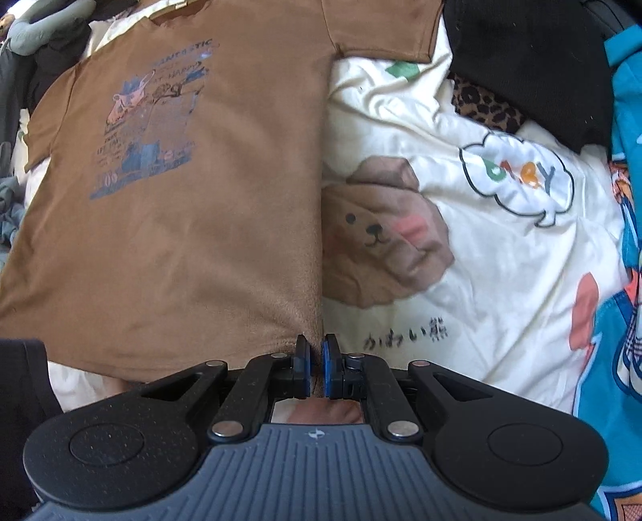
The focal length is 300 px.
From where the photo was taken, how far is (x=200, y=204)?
0.19 meters

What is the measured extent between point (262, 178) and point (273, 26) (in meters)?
0.19

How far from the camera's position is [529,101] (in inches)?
8.94

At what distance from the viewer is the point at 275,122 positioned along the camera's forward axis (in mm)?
192

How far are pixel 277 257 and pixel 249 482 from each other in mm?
134

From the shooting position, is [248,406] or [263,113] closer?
[248,406]

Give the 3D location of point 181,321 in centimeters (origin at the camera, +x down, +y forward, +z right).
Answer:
(3.0, 18.0, -9.5)

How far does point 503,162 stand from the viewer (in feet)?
0.81

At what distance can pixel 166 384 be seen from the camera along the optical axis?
0.235 ft

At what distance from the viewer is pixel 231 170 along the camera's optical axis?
188 mm

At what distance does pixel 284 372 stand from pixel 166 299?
5.28 inches

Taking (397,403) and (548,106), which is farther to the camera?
(548,106)

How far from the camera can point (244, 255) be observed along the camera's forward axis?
6.77 inches

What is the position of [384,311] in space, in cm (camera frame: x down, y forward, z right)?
(3.3, 27.7, 5.9)

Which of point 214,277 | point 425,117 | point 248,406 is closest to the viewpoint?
point 248,406

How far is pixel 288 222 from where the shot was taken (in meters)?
0.17

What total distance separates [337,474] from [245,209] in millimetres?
165

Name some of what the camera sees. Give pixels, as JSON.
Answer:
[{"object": "cream bedspread", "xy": [502, 249]}, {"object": "bright blue printed garment", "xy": [607, 374]}]
